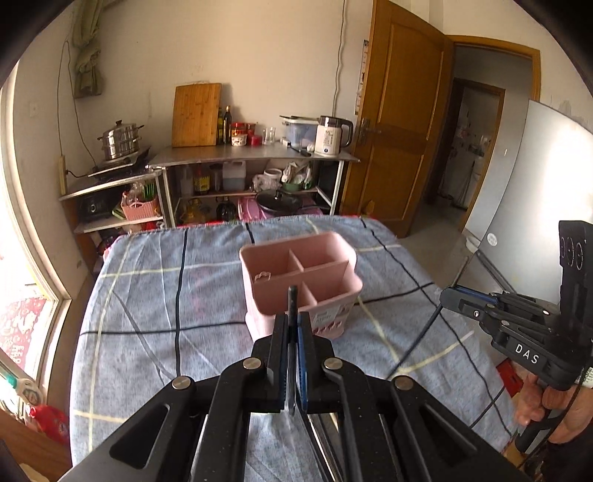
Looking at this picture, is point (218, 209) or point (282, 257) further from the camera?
point (218, 209)

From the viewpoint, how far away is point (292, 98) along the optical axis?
1294 mm

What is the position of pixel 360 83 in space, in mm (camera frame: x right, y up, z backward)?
(507, 1343, -1301)

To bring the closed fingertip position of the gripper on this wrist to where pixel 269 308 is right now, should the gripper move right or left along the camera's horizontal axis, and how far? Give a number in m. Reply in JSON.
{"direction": "left", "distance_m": 0.032}

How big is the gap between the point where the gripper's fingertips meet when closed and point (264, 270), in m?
0.188

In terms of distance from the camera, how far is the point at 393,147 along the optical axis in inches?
53.34

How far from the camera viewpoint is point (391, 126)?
4.073 ft

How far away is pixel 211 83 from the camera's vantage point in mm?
1073

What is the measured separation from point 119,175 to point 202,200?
0.653 metres

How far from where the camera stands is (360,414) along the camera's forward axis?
2.19 inches

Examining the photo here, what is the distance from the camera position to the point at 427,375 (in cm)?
29.7

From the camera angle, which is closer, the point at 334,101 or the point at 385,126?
the point at 385,126

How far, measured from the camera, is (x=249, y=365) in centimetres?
7.8

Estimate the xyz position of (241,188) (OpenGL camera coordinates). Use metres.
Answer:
(-0.361, 0.486, -1.489)

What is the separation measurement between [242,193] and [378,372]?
140.9 cm

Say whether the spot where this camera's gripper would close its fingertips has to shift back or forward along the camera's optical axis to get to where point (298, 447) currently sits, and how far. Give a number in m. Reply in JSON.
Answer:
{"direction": "forward", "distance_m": 0.085}

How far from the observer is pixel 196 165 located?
130.4 centimetres

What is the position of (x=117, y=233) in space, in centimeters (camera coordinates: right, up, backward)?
(-120.6, 18.2, -120.6)

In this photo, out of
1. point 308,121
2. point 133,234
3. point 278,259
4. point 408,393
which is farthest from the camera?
point 308,121

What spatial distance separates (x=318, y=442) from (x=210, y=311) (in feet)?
0.879

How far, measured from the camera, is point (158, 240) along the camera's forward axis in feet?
1.614

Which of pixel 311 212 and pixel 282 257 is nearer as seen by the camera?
pixel 282 257

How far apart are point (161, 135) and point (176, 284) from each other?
1361 mm

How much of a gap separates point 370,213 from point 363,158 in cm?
47.9

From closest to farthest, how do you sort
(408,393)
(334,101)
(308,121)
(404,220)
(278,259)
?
1. (408,393)
2. (278,259)
3. (308,121)
4. (334,101)
5. (404,220)

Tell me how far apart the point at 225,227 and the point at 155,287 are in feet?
0.801

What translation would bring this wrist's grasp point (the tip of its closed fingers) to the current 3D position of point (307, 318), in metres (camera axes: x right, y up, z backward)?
(0.007, 0.004, 0.015)
